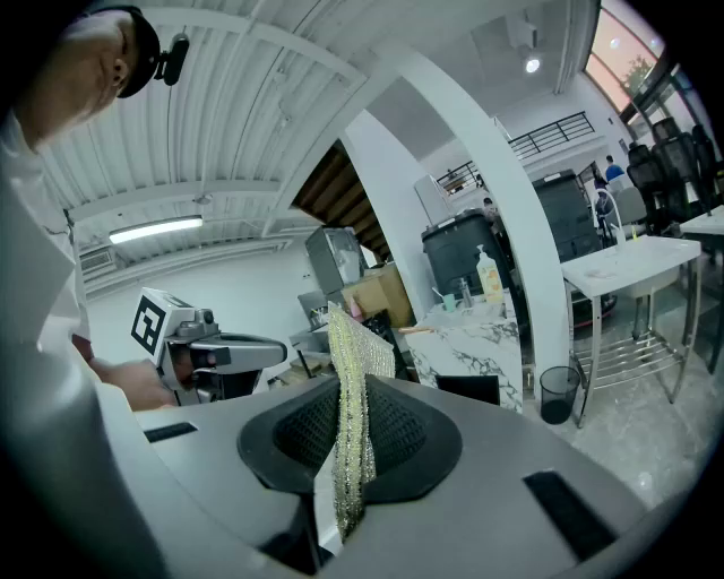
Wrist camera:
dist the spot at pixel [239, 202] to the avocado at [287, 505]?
I can't answer that: there isn't an avocado in the photo.
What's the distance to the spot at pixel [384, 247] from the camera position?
The camera is 3.37 m from the spot at pixel [384, 247].
